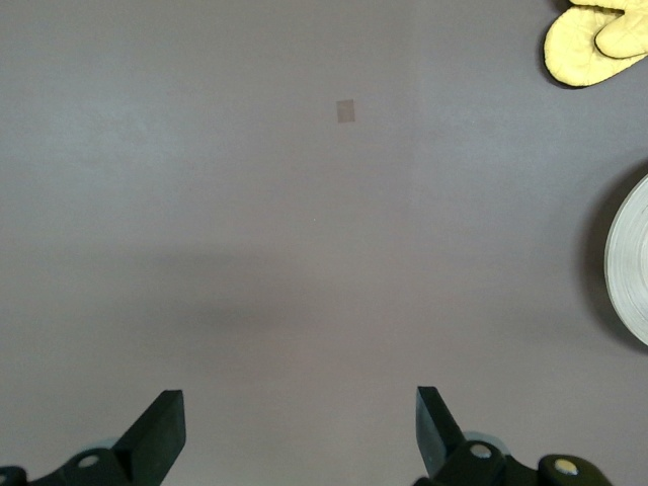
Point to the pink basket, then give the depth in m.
The camera can't see the pink basket from here.
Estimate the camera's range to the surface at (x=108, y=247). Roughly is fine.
In camera coordinates, the surface at (x=108, y=247) has a depth of 0.59 metres.
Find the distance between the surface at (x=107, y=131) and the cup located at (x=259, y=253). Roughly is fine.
I don't see any cup in this image.
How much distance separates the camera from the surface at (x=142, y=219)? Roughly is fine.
The surface at (x=142, y=219) lies at roughly 0.58 metres from the camera.
